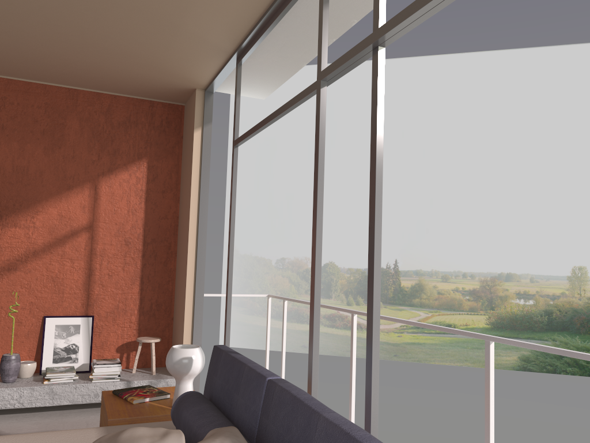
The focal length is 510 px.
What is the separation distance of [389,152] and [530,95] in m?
5.89

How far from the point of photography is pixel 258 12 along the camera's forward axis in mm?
3588

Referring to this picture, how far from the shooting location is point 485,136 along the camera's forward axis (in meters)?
20.6

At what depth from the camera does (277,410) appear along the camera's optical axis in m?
1.84

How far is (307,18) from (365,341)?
742 inches

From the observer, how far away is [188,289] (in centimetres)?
504

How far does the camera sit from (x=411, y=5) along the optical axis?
1973 mm

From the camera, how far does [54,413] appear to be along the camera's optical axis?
459cm

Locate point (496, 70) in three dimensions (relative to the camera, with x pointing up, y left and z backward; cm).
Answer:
(613, -818, -2071)

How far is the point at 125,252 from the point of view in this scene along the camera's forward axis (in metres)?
5.38

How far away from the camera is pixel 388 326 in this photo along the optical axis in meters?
21.0

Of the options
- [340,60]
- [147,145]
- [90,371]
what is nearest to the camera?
[340,60]

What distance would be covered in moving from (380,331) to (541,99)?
11229mm

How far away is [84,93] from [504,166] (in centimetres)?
1831

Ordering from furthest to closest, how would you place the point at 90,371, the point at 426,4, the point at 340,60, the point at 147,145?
the point at 147,145 > the point at 90,371 > the point at 340,60 > the point at 426,4

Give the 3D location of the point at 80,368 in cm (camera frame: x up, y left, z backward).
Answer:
(-145, 211, -505)

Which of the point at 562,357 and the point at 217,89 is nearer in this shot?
the point at 217,89

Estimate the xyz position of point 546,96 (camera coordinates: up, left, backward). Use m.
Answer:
(4.93, -9.89, -20.09)

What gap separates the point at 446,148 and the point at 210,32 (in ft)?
60.5

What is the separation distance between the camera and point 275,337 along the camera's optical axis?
877 inches

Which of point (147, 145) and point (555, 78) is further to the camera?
point (555, 78)

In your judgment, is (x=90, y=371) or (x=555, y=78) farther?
(x=555, y=78)

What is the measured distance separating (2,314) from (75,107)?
2169 mm
